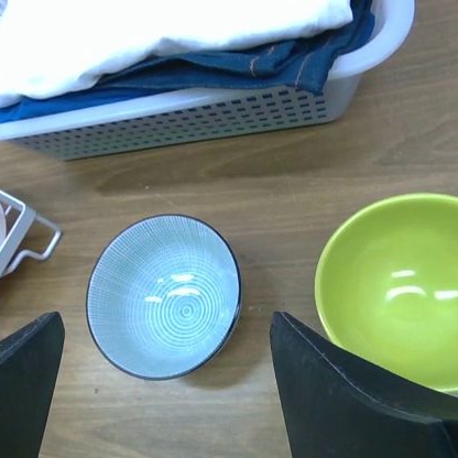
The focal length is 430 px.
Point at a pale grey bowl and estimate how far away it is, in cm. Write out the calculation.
Pixel: (163, 295)
Endpoints: (163, 215), (163, 379)
Size in pixels = 379 - 215 = 164 px
Physical size: about 11.2 cm
Distance from the camera = focal length * physical size / size in pixels = 430 * 11.2 / 164 = 29.4 cm
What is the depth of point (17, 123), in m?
0.318
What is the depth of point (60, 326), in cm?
14.8
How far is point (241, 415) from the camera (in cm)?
30.3
